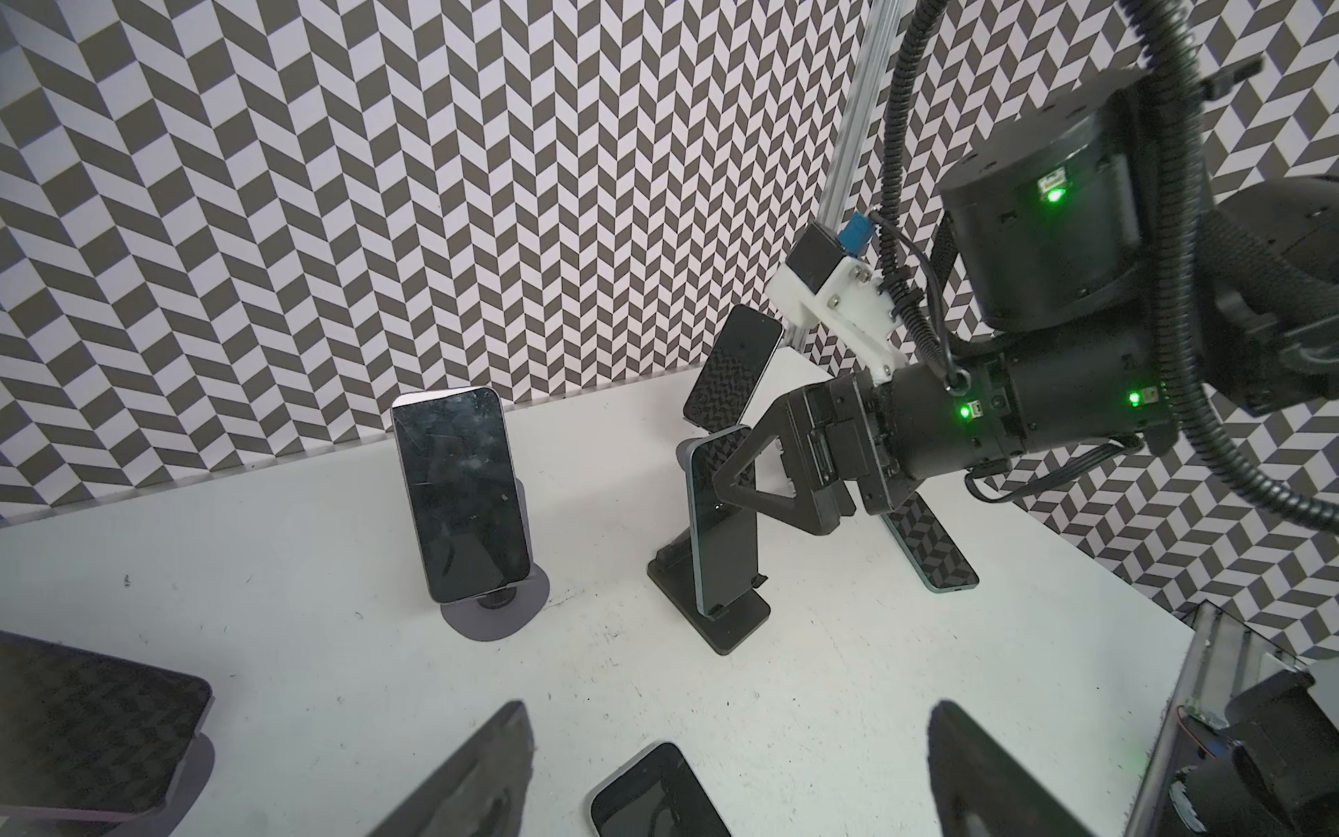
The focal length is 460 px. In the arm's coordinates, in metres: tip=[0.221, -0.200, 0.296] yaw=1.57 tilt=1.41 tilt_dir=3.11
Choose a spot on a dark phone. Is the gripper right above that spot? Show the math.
Dark phone: pixel (653, 803)
Where the gripper would land: below the image
Offset right in the image ≈ 0.006 m
Offset up in the image ≈ 0.083 m
Image right, in the arm's axes = (cos(yaw), sin(yaw)) = (cos(1.57), sin(1.57)) = (0.001, 1.000)
Image up, in the arm's axes = (-sin(yaw), cos(yaw)) = (-1.000, 0.001)
Move = offset right * image right + offset up * image up = 0.006 * (0.001, 1.000) + 0.083 * (-1.000, 0.001) = (-0.083, 0.006) m
New position = tip + move = (0.221, -0.200) + (-0.083, 0.006) = (0.138, -0.194) m
Length of the move = sqrt((-0.083)^2 + 0.006^2) = 0.083 m
Lined up (within 0.02 m)? 0.083 >= 0.02, so no
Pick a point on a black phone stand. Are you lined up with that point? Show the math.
Black phone stand: pixel (485, 617)
Where the gripper would land: below the image
Offset right in the image ≈ -0.150 m
Offset up in the image ≈ 0.206 m
Image right, in the arm's axes = (cos(yaw), sin(yaw)) = (cos(1.57), sin(1.57)) = (0.001, 1.000)
Image up, in the arm's axes = (-sin(yaw), cos(yaw)) = (-1.000, 0.001)
Move = offset right * image right + offset up * image up = -0.150 * (0.001, 1.000) + 0.206 * (-1.000, 0.001) = (-0.206, -0.150) m
New position = tip + move = (0.221, -0.200) + (-0.206, -0.150) = (0.015, -0.350) m
Length of the move = sqrt((-0.206)^2 + (-0.150)^2) = 0.255 m
Lined up (within 0.02 m)? 0.255 >= 0.02, so no
